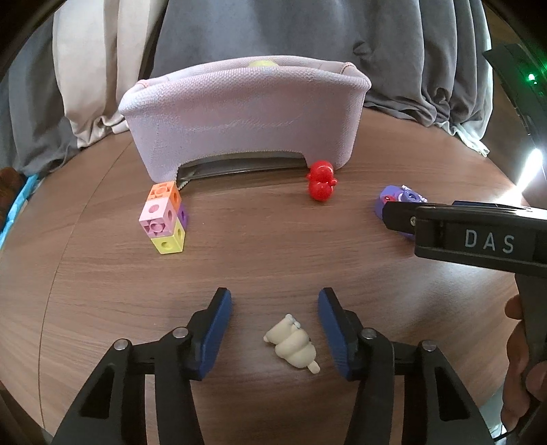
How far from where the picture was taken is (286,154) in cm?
18.7

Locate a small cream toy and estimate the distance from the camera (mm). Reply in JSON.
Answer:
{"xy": [293, 342], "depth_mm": 97}

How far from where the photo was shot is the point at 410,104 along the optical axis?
36.4cm

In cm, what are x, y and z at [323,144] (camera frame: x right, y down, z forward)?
(4.7, -8.7, 18.1)

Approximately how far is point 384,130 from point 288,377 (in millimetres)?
407

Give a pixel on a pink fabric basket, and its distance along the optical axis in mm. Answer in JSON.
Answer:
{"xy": [239, 116], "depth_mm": 147}

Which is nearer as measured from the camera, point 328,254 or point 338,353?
point 338,353

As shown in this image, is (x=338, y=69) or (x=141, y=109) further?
(x=338, y=69)

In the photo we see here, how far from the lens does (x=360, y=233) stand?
0.527ft

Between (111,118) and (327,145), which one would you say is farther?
(111,118)

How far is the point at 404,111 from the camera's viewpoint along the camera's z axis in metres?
0.390

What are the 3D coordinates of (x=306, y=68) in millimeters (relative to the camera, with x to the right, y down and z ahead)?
(25, -128, 121)

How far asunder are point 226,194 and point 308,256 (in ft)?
0.318

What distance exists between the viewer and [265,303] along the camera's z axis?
127mm

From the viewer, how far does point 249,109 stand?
0.143 meters

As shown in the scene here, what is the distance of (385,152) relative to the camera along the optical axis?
257mm

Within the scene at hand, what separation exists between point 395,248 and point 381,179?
0.099m

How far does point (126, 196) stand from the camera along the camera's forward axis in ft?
0.656

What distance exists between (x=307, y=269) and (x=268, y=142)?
0.113 metres
